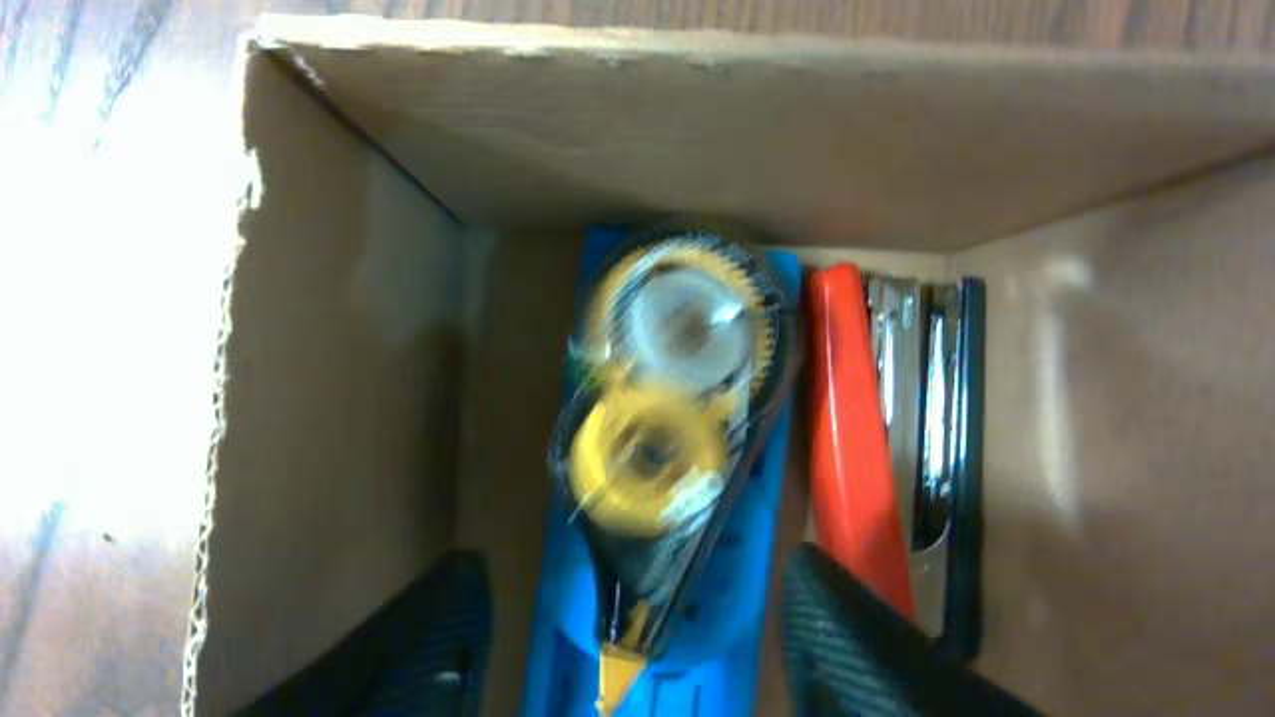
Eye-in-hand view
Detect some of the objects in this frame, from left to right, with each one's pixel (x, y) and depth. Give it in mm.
cardboard box: [419, 198], 132 mm
black yellow correction tape: [678, 337], 131 mm

